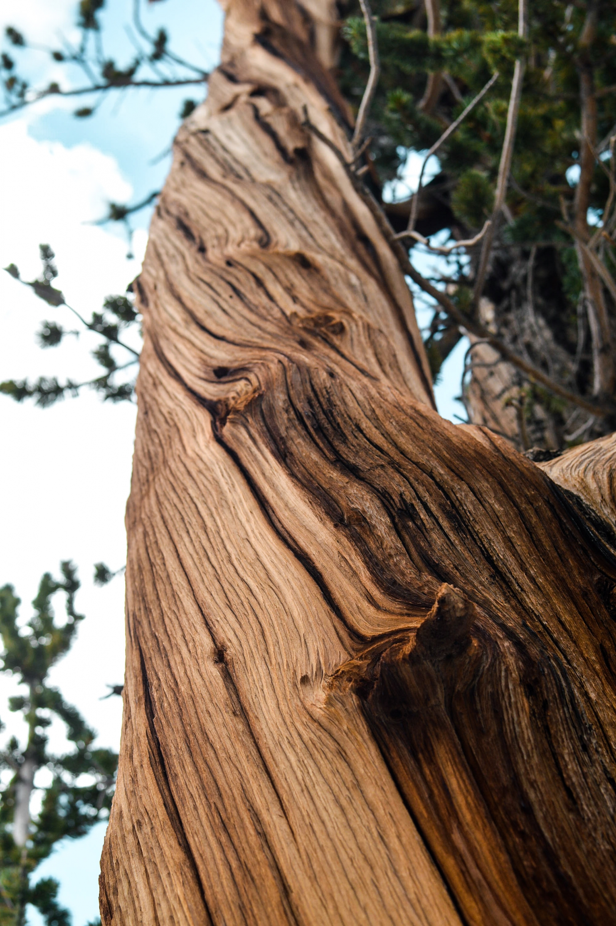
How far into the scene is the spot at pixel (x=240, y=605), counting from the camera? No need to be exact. 91 cm.
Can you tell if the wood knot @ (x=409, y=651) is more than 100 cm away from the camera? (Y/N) N.
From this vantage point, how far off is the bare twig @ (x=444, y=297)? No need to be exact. 140 cm.
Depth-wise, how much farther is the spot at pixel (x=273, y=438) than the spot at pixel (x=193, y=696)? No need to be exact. 14 cm.
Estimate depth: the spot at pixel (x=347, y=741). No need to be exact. 78 cm.
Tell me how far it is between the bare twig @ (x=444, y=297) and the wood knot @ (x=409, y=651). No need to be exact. 79 cm.
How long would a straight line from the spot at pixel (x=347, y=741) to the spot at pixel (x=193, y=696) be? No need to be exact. 18 cm.
